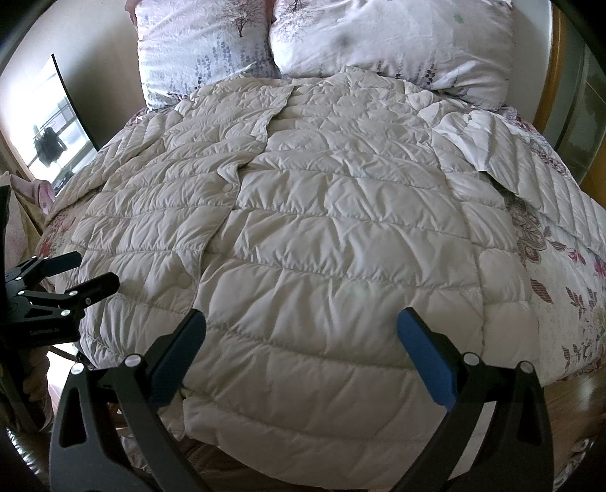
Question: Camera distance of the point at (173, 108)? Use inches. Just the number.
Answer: 17.6

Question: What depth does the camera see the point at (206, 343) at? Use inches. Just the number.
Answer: 4.9

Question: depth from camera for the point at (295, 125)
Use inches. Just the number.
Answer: 10.2

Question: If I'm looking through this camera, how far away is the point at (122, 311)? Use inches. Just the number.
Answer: 5.5

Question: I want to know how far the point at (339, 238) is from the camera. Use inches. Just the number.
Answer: 6.1

